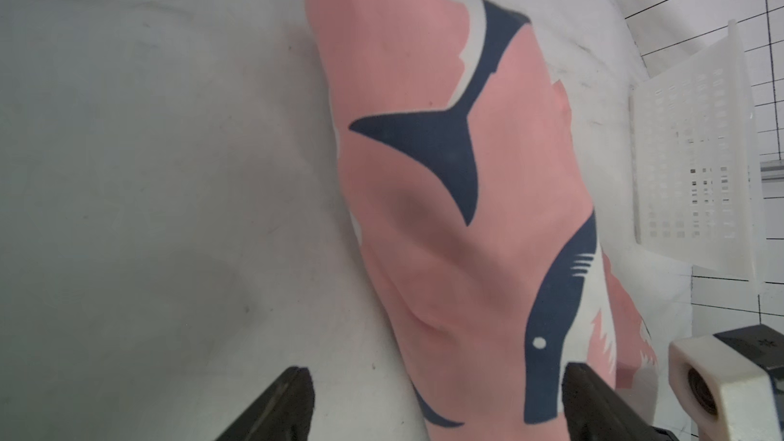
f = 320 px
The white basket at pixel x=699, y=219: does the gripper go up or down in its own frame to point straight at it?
Down
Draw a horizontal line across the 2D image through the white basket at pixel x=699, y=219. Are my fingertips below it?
Yes
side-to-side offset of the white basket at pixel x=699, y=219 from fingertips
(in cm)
Right by 30.4 centimeters
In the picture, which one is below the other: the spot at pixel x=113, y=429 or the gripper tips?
The spot at pixel x=113, y=429
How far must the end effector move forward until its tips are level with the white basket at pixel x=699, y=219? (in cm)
23.6 centimeters
